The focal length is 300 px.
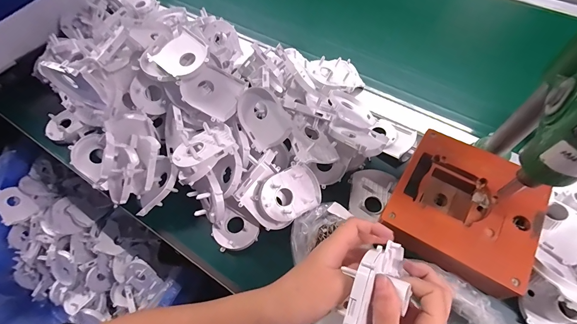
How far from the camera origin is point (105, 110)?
16.63 inches

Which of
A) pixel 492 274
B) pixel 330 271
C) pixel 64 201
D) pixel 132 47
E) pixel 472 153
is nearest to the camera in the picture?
pixel 330 271

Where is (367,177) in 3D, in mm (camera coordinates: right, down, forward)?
(115, 23, 432)

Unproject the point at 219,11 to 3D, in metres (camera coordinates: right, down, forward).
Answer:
(-0.236, -0.517, 1.015)

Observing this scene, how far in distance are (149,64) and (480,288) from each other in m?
0.50

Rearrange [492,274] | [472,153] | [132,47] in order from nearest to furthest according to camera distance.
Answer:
[492,274] → [472,153] → [132,47]

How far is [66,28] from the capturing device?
22.40 inches

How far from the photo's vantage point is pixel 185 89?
0.41 meters

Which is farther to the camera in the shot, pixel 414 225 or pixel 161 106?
pixel 161 106

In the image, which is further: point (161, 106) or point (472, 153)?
point (161, 106)

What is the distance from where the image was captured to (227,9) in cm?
97.4

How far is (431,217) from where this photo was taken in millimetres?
337

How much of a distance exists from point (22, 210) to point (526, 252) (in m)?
0.93

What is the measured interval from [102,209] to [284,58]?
49.9 cm

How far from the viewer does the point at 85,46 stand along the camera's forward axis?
46.2cm

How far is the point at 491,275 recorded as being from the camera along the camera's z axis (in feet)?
1.01

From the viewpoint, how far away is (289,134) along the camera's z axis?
0.40 m

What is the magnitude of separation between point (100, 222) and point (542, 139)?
0.73m

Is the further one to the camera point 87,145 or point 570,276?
point 87,145

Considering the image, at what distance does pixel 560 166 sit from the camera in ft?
0.74

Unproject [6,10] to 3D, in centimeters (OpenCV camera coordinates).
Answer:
(-48.1, -25.8, 49.8)

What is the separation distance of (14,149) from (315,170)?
676mm

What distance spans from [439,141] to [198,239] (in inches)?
13.58
